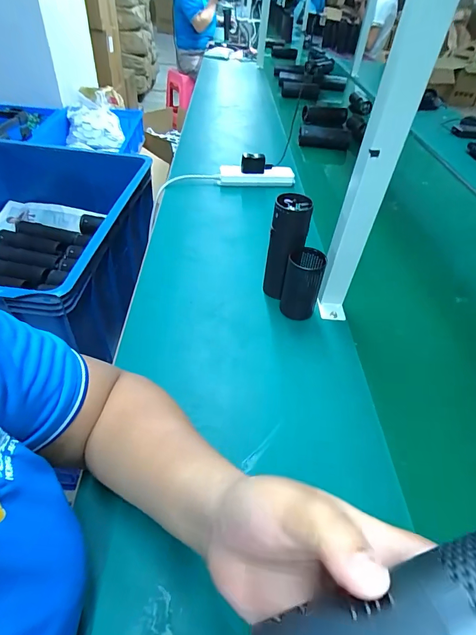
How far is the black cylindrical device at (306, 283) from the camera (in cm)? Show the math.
Endpoints: (311, 247), (292, 319)
Physical span ≈ 11.5 cm
Span in pixels = sqrt((311 - 292)^2 + (319 - 247)^2) = 74 px
Focal length ≈ 360 px
Distance = focal length * physical span / span in pixels = 360 * 11.5 / 74 = 55.9 cm
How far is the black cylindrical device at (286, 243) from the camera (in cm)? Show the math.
Endpoints: (296, 193), (275, 299)
Physical span ≈ 17.0 cm
Span in pixels = sqrt((296 - 275)^2 + (299 - 193)^2) = 108 px
Distance = focal length * physical span / span in pixels = 360 * 17.0 / 108 = 56.7 cm
